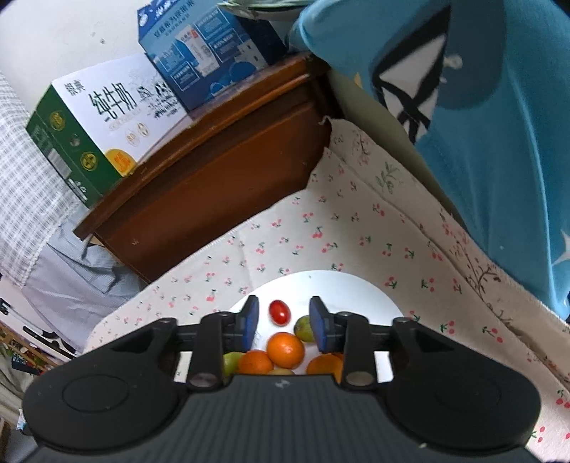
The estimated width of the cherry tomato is 2.1 centimeters.
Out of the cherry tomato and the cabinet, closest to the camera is the cherry tomato.
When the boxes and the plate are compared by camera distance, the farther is the boxes.
